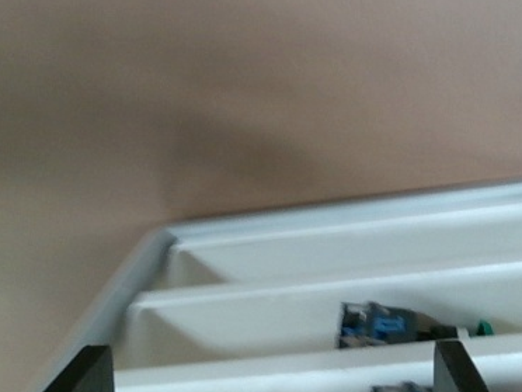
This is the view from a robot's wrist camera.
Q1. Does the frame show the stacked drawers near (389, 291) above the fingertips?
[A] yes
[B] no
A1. A

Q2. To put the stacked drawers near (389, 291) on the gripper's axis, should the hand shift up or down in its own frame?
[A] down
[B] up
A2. A

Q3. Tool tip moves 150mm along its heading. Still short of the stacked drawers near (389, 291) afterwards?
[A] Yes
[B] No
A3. B

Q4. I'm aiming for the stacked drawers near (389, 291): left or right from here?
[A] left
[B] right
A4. B

